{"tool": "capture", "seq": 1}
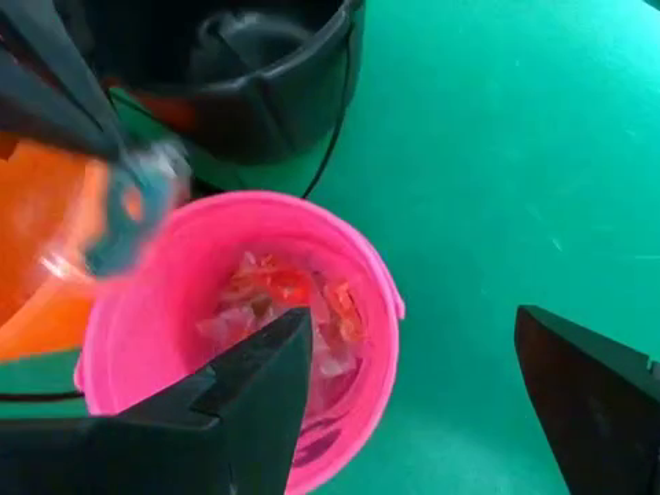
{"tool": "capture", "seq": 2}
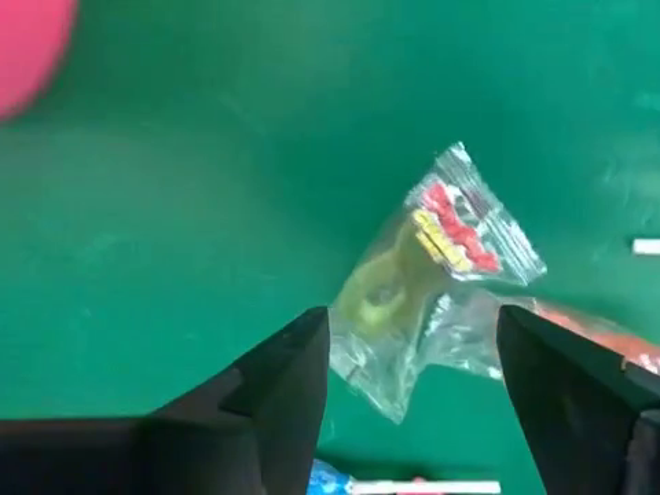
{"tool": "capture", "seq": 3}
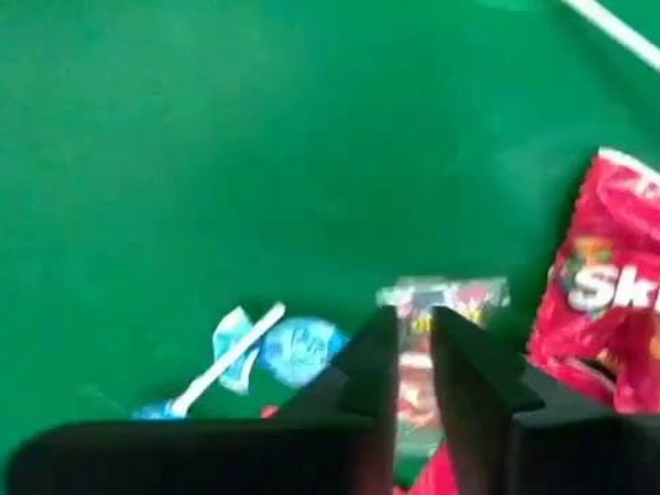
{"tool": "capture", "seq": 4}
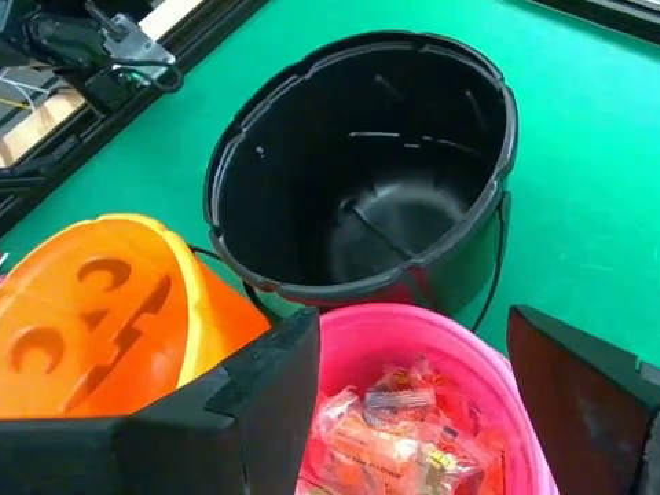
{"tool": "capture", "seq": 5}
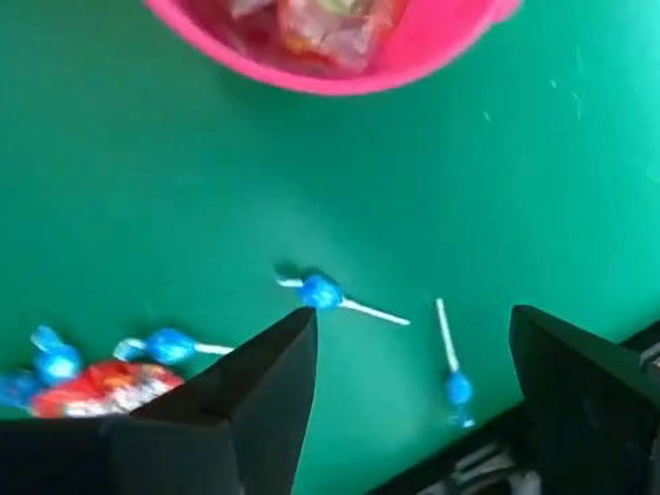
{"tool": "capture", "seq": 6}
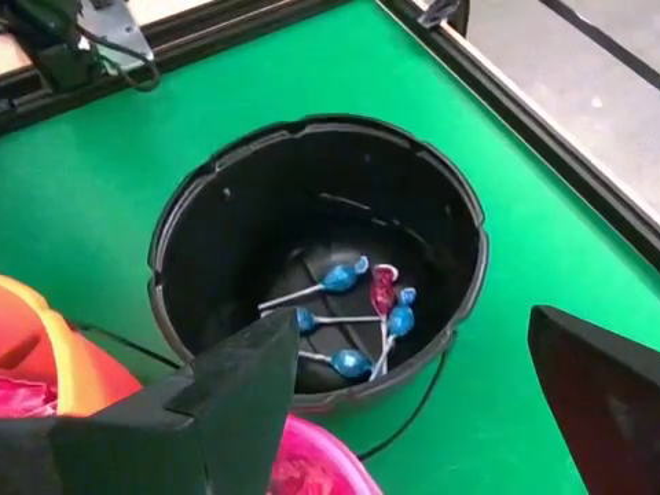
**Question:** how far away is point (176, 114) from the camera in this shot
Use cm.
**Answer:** About 50.0 centimeters.

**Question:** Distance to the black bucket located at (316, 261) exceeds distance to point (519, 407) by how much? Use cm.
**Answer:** By about 6.5 centimeters.

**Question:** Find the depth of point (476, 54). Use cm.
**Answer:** The depth is 48.9 centimeters.

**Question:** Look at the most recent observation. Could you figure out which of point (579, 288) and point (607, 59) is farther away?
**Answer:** My answer is point (607, 59).

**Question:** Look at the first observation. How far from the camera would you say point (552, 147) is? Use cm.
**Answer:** Roughly 33.5 centimeters.

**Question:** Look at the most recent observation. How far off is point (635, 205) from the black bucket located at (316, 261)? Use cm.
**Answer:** About 28.3 centimeters apart.

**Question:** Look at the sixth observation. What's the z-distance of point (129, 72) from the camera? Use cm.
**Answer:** Roughly 51.3 centimeters.

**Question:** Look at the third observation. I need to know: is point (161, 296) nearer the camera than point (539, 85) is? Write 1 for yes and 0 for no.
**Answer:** 0

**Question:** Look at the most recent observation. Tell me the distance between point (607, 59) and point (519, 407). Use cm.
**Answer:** ~188.3 centimeters

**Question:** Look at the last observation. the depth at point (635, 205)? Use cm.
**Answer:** 36.4 centimeters from the camera.

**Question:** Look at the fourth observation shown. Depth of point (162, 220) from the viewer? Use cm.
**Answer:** I'd estimate 48.2 centimeters.

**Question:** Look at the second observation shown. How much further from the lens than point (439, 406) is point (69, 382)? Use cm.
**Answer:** Approximately 2.6 centimeters.

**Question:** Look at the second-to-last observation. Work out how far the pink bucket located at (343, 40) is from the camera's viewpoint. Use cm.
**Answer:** I'd say 18.2 centimeters.

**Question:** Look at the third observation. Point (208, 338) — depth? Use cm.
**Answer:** Roughly 14.9 centimeters.

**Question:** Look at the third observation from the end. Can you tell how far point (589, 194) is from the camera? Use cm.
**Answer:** Somewhere near 31.9 centimeters.

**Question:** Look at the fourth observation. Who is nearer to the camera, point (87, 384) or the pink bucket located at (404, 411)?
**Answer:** The pink bucket located at (404, 411) is closer.

